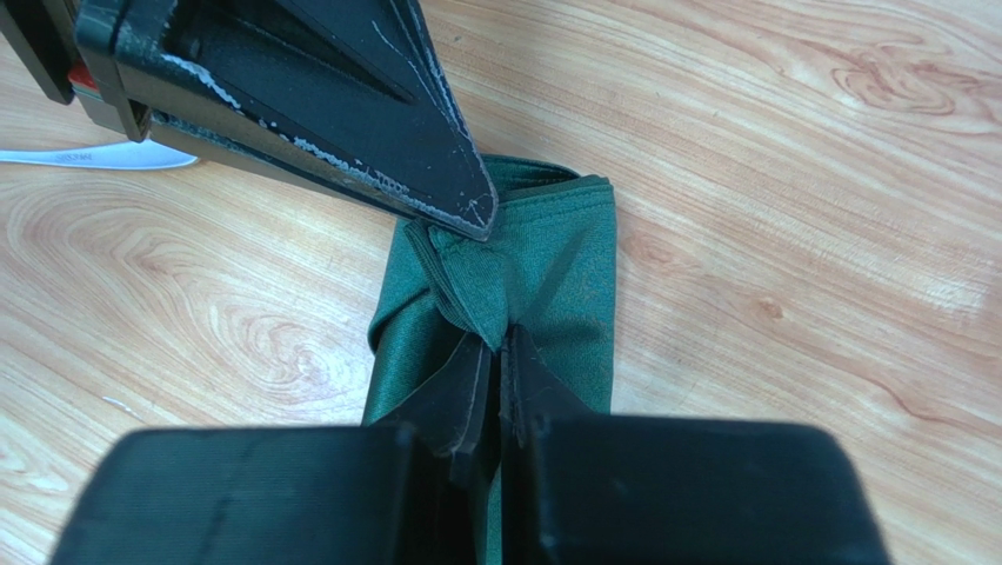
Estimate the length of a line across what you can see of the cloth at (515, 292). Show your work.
Actual size ~ 8.1 cm
Edge pixels: (382, 288), (614, 296)
Size in pixels = sqrt((614 - 382)**2 + (296 - 288)**2) = 232 px
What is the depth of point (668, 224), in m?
0.195
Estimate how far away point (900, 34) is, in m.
0.199
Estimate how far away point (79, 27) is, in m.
0.074
